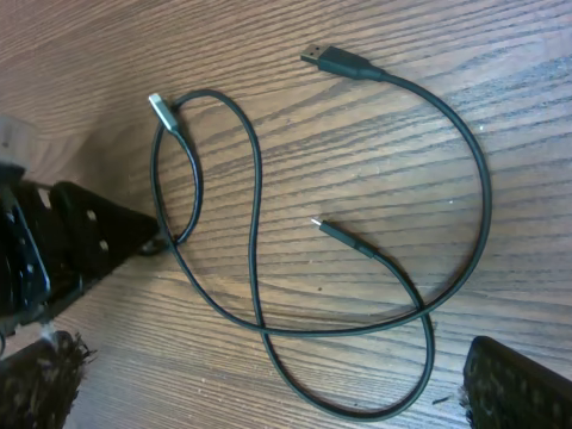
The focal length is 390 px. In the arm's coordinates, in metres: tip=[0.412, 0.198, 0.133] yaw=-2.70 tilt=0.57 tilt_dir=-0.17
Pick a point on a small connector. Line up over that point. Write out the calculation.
Small connector: pixel (334, 60)
Spot straight below the gripper: (395, 250)
Offset right in the image ≈ -0.038 m
Offset up in the image ≈ 0.107 m
Image right, in the arm's axes = (cos(yaw), sin(yaw)) = (cos(-2.70), sin(-2.70)) = (-0.904, -0.427)
Image up, in the arm's axes = (-sin(yaw), cos(yaw)) = (0.427, -0.904)
Move = offset right × image right + offset up × image up = -0.038 × (-0.904, -0.427) + 0.107 × (0.427, -0.904) = (0.080, -0.081) m
New position = tip + move = (0.412, 0.198) + (0.080, -0.081) = (0.492, 0.117) m
Length of the move = √(0.080² + (-0.081)²) = 0.114 m
Lined up already (within 0.02 m)? 0.114 ≥ 0.02, so no
